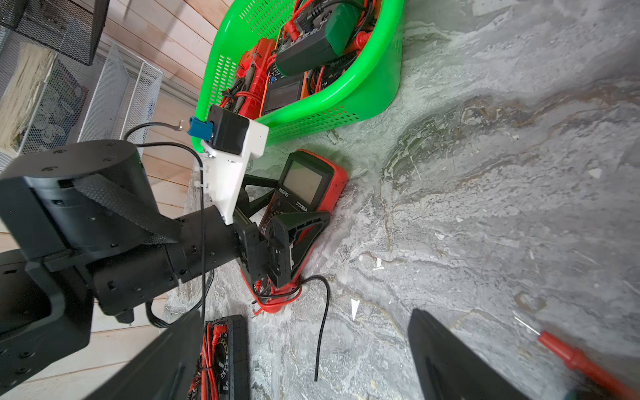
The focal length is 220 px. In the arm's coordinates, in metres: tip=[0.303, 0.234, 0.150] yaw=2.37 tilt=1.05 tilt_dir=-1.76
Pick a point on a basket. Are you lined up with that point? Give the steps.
Basket: pixel (312, 111)
Going straight down, the gripper lands at: (422, 305)
Gap right in the picture ≈ -0.036 m
Gap up in the picture ≈ 0.149 m
Picture right, in the arm's axes = (cos(yaw), sin(yaw)) = (cos(2.37), sin(2.37)) = (-0.717, 0.697)
Picture up, in the arm's axes = (-sin(yaw), cos(yaw)) = (-0.697, -0.717)
Move = gap right × picture right + gap up × picture up = -0.036 × (-0.717, 0.697) + 0.149 × (-0.697, -0.717) = (-0.078, -0.132) m
New position = tip + move = (0.303, 0.234) + (-0.078, -0.132) = (0.225, 0.102) m
Length of the move = √((-0.078)² + (-0.132)²) = 0.153 m
Lined up (within 0.02 m)? 0.153 ≥ 0.02, so no
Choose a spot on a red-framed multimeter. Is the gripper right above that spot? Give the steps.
Red-framed multimeter: pixel (312, 182)
Going straight down, the gripper lands at: (422, 305)
Gap right in the picture ≈ -0.087 m
Gap up in the picture ≈ 0.118 m
Picture right, in the arm's axes = (cos(yaw), sin(yaw)) = (cos(2.37), sin(2.37)) = (-0.717, 0.697)
Picture up, in the arm's axes = (-sin(yaw), cos(yaw)) = (-0.697, -0.717)
Move = gap right × picture right + gap up × picture up = -0.087 × (-0.717, 0.697) + 0.118 × (-0.697, -0.717) = (-0.020, -0.145) m
New position = tip + move = (0.303, 0.234) + (-0.020, -0.145) = (0.283, 0.089) m
Length of the move = √((-0.020)² + (-0.145)²) = 0.146 m
Lined up (within 0.02 m)? 0.146 ≥ 0.02, so no
